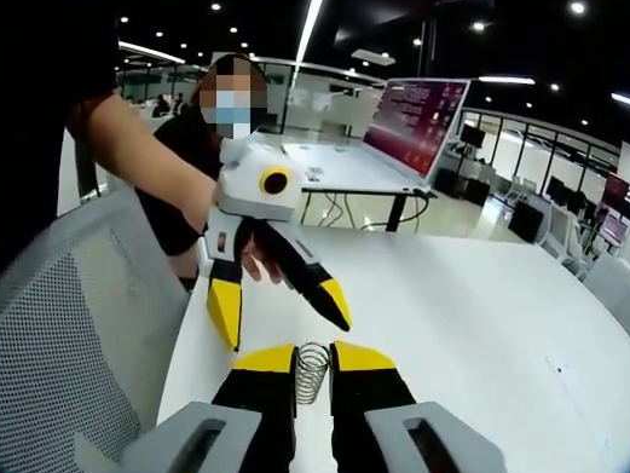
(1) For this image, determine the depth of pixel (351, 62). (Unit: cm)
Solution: 480.3
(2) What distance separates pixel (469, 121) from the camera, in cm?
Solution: 515.5
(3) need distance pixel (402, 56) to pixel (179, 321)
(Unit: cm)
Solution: 576.4
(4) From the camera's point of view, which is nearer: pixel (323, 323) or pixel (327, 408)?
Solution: pixel (327, 408)
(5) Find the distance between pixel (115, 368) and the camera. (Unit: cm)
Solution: 16.4
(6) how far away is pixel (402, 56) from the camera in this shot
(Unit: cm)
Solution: 411.9
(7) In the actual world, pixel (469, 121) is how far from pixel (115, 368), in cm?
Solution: 713.5
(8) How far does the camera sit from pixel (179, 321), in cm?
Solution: 29.1
